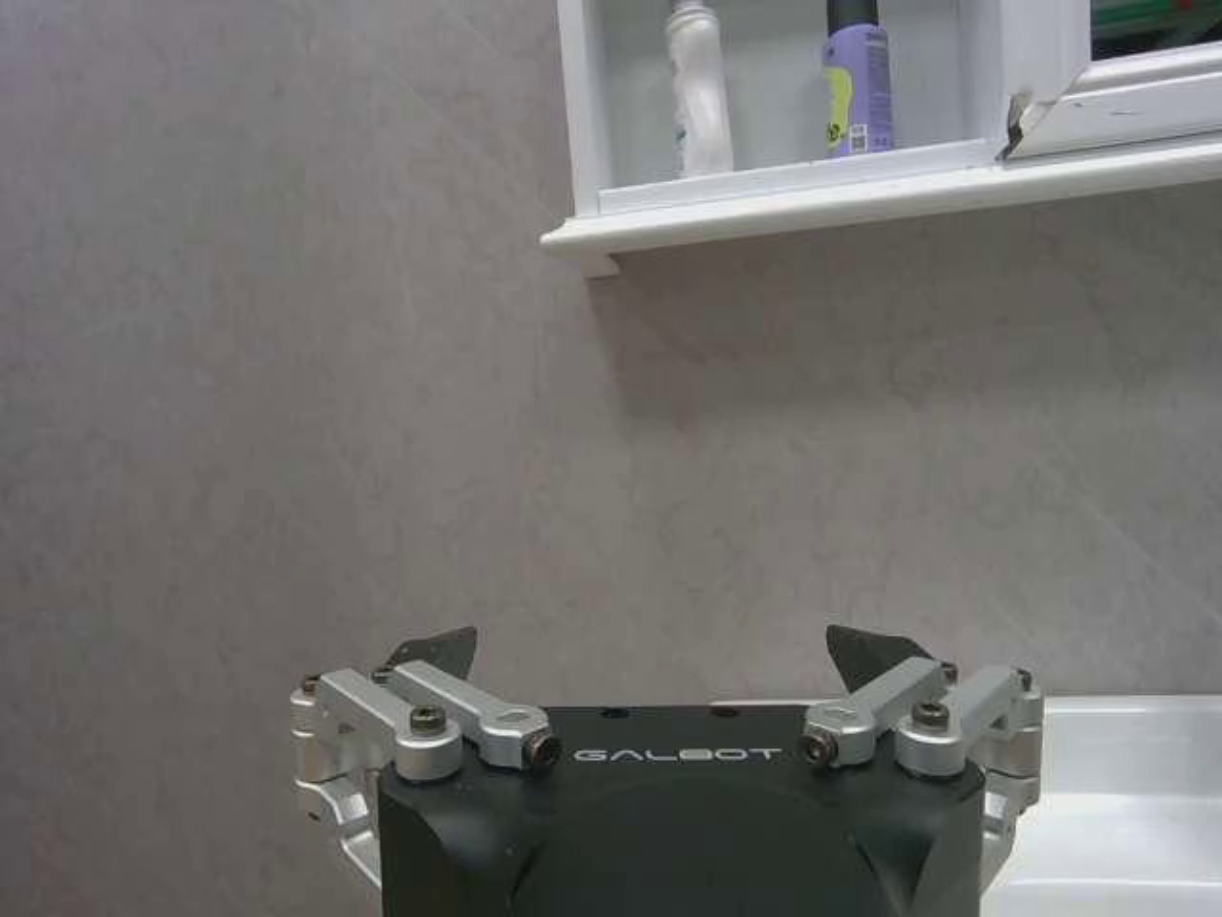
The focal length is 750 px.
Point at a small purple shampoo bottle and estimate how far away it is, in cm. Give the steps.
Location: (854, 52)
Opposite edges: (828, 79), (891, 75)
Span in pixels = √((891 − 828)² + (79 − 75)²) = 63 px
Actual span ≈ 4.2 cm
Depth = focal length × actual span ÷ span in pixels = 750 × 4.2 ÷ 63 = 50.0 cm
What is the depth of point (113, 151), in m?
0.698
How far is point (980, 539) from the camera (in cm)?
58.8
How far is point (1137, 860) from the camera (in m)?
0.496
